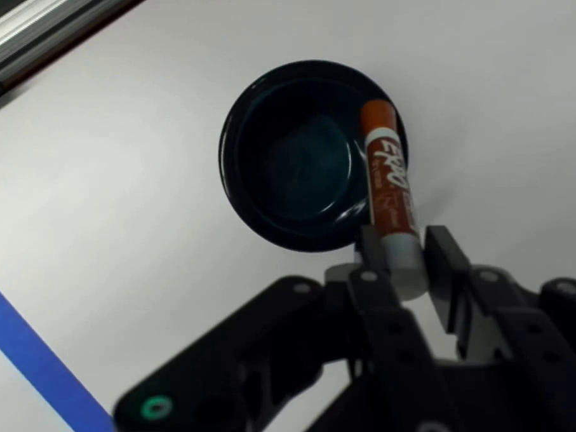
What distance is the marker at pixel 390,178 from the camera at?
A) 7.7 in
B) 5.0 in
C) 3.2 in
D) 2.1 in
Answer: A) 7.7 in
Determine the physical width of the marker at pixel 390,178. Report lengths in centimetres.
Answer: 1.7 cm
